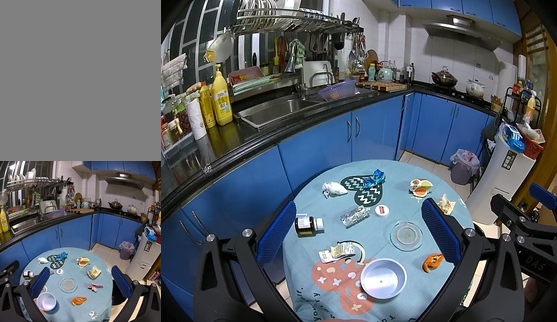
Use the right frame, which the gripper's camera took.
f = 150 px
direct distance the brown bottle at <307, 225>–the spot at <325, 272> (centimeters)	12
the silver wrapper at <355, 215> z-depth (centimeters)	36
the bowl at <383, 277> distance from viewpoint (centimeters)	24
camera depth of the brown bottle at <307, 225> (centimeters)	32
